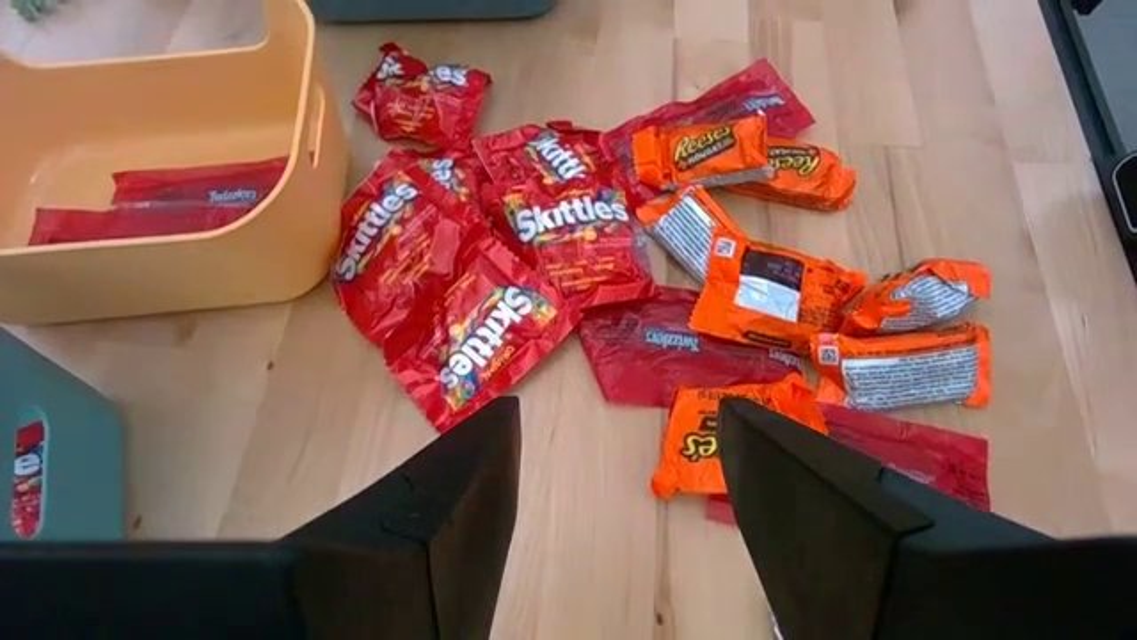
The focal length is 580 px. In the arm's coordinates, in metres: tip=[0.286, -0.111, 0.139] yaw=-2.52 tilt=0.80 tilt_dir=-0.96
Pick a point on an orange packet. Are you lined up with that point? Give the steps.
Orange packet: pixel (926, 367)
Going straight down, the gripper lands at: (598, 525)
Gap right in the image ≈ 0.144 m
Gap up in the image ≈ 0.062 m
Image right, in the arm's axes = (cos(yaw), sin(yaw)) = (cos(-2.52), sin(-2.52)) = (-0.813, -0.582)
Image up, in the arm's axes = (-sin(yaw), cos(yaw)) = (0.582, -0.813)
Move = gap right × image right + gap up × image up = 0.144 × (-0.813, -0.582) + 0.062 × (0.582, -0.813) = (-0.081, -0.134) m
Goal = tip + move = (0.286, -0.111) + (-0.081, -0.134) = (0.205, -0.245) m
Length of the move = √((-0.081)² + (-0.134)²) = 0.157 m
Lined up (within 0.02 m)? 0.157 ≥ 0.02, so no
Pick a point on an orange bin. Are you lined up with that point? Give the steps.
Orange bin: pixel (235, 105)
Going straight down, the gripper lands at: (598, 525)
Gap right in the image ≈ -0.198 m
Gap up in the image ≈ 0.221 m
Image right, in the arm's axes = (cos(yaw), sin(yaw)) = (cos(-2.52), sin(-2.52)) = (-0.813, -0.582)
Image up, in the arm's axes = (-sin(yaw), cos(yaw)) = (0.582, -0.813)
Move = gap right × image right + gap up × image up = -0.198 × (-0.813, -0.582) + 0.221 × (0.582, -0.813) = (0.290, -0.064) m
Goal = tip + move = (0.286, -0.111) + (0.290, -0.064) = (0.576, -0.175) m
Length of the move = √(0.290² + (-0.064)²) = 0.297 m
Lined up (within 0.02 m)? 0.297 ≥ 0.02, so no
